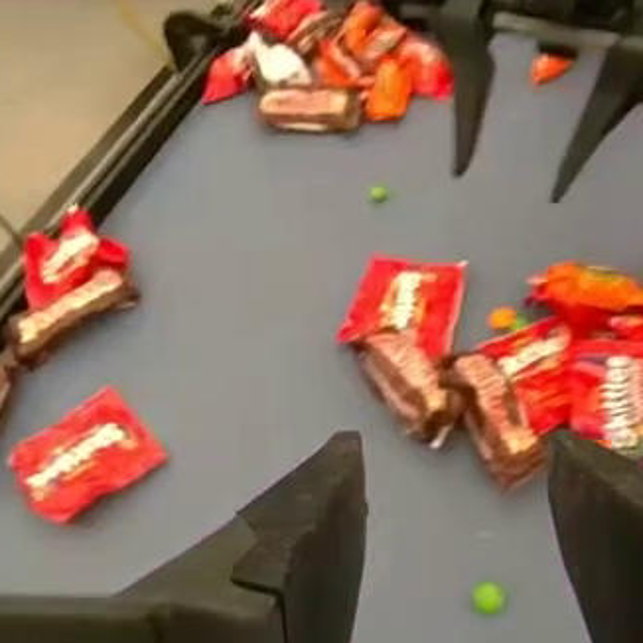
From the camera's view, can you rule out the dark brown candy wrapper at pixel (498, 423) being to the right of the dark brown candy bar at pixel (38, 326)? No
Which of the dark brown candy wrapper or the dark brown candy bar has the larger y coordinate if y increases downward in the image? The dark brown candy wrapper
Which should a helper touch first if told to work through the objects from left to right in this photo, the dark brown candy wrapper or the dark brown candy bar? The dark brown candy bar
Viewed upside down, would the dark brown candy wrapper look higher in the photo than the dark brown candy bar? Yes
